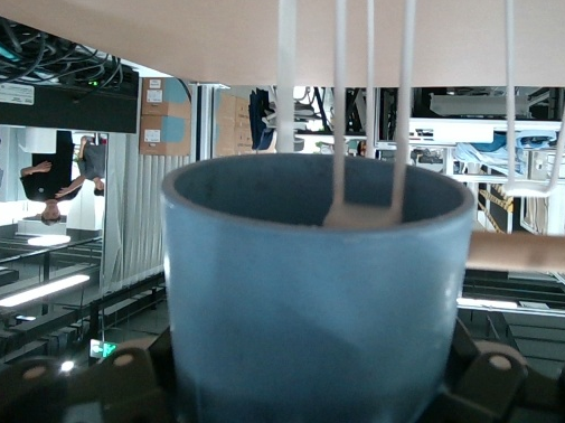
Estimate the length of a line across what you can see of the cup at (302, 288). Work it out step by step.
True size ≈ 7.3 cm
Endpoints: (168, 288), (460, 288)
Apparent size = 460 - 168 = 292 px
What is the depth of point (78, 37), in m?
0.555
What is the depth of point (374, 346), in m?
0.095
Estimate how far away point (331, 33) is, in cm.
49.4
